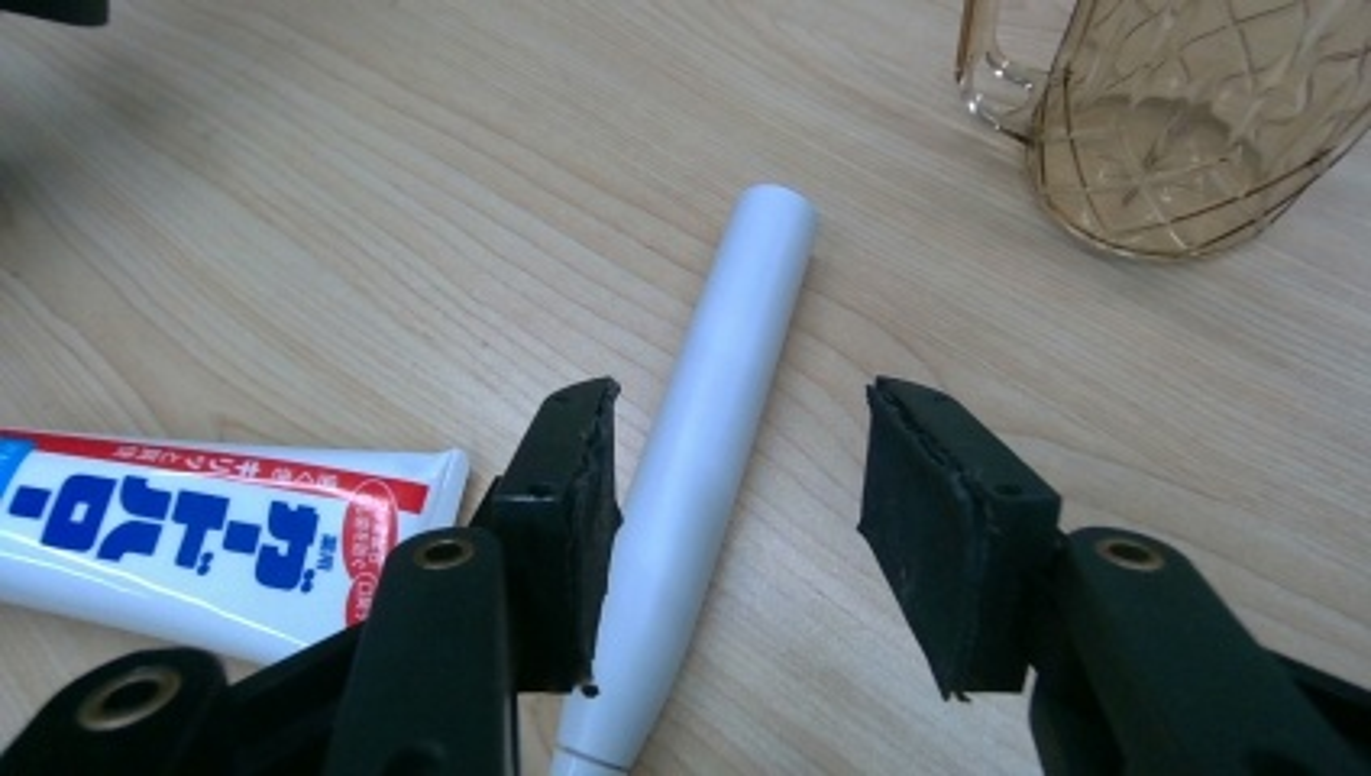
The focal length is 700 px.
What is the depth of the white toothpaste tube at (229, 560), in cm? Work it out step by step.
True span ≈ 4.9 cm
Edge pixels: (225, 653), (234, 446)
Span in pixels = √((234 - 225)² + (653 - 446)²) = 207 px
Depth = focal length × true span / span in pixels = 700 × 4.9 / 207 = 16.6 cm
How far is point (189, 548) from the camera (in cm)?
16.1
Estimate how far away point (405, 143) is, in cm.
25.4
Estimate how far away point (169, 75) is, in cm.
28.8
